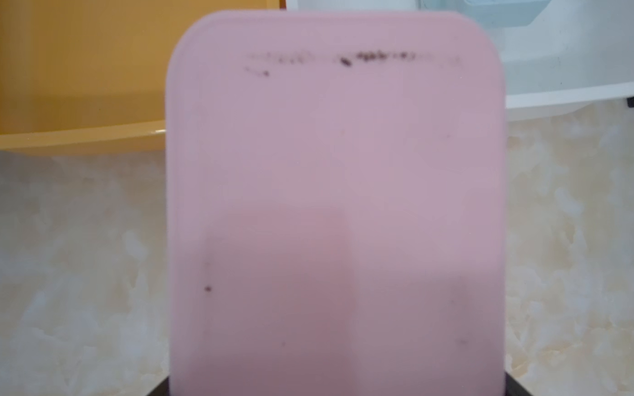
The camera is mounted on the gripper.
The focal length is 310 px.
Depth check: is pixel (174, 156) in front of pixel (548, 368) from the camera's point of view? yes
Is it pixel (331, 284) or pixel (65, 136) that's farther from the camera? pixel (65, 136)
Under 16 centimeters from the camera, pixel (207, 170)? yes
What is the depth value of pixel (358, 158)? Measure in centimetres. 7.5 centimeters
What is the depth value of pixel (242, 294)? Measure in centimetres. 7.7 centimeters
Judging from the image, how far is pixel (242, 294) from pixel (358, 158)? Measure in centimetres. 4.2 centimeters
